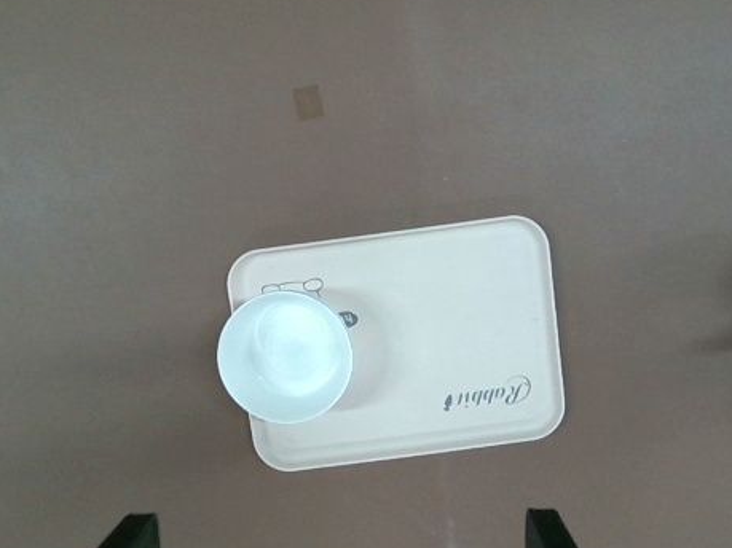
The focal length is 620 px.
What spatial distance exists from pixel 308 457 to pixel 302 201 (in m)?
0.251

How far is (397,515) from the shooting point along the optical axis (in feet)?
2.011

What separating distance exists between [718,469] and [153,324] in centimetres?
57.6

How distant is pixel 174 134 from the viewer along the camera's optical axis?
0.583m

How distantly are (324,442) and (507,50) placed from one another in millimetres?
410

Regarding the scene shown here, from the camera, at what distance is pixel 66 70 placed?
1.905 ft

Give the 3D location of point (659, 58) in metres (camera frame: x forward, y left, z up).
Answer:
(0.563, -0.270, 0.199)

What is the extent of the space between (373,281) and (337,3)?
25.6 centimetres

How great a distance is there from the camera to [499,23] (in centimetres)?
56.4

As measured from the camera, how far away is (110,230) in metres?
0.594

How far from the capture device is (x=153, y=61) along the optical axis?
0.577m

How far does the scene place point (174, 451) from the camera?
24.15 inches

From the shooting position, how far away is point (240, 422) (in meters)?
0.609

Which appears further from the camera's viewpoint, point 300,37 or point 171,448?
point 171,448

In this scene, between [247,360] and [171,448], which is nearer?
[247,360]

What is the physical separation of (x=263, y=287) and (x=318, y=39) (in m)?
0.235

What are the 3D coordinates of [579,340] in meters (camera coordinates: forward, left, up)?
(0.591, -0.207, -0.064)

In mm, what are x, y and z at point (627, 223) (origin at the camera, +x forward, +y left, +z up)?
(579, -248, 48)

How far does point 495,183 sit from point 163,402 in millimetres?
384

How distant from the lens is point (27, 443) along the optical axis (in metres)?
0.618
